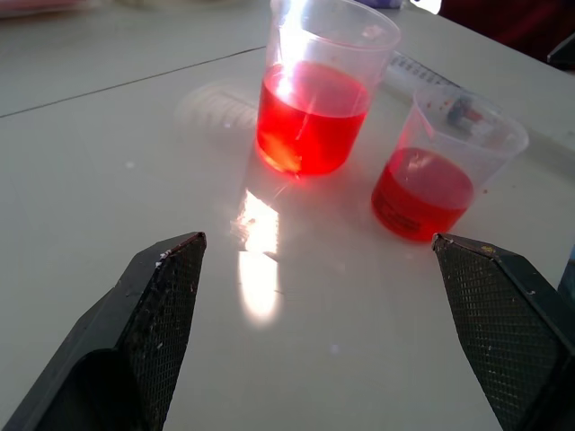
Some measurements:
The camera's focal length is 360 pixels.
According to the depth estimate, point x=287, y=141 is 27 cm from the camera.
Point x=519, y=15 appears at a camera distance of 79 cm.
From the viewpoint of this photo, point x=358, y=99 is 25 cm away.
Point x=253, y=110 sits 34 cm from the camera.
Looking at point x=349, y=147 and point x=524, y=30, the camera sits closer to point x=349, y=147.
